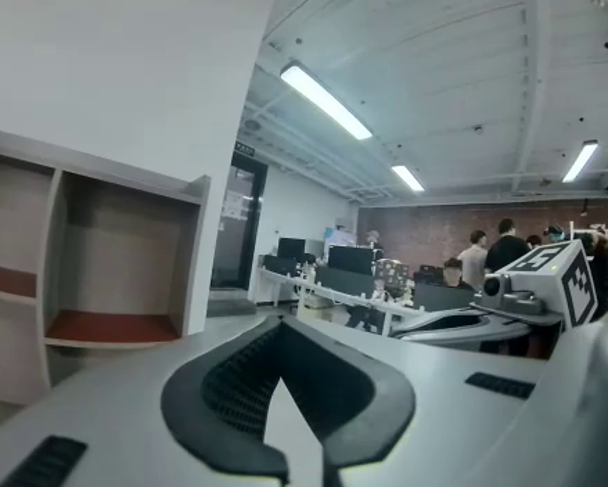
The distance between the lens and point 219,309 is 3.141 meters.
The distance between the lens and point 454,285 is 1.925 meters.
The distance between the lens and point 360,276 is 2.306 meters.
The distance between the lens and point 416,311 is 1.803 meters.
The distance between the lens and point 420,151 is 2.936 meters.
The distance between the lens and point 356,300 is 2.261 meters.
